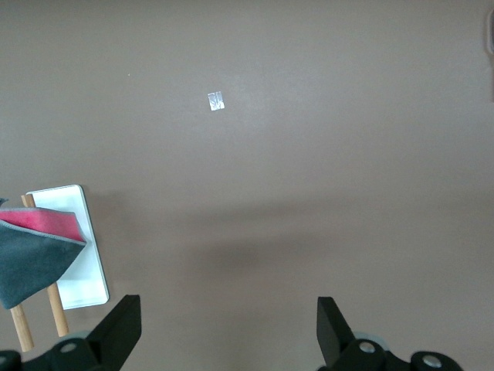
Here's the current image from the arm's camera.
Which way is the fabric located at 36,255 from the fingertips, left or right, and how far?
left 31.9 cm
If we only count the gripper's forward direction, how far is the fabric located at 36,255 from the fingertips?
around 28.9 cm
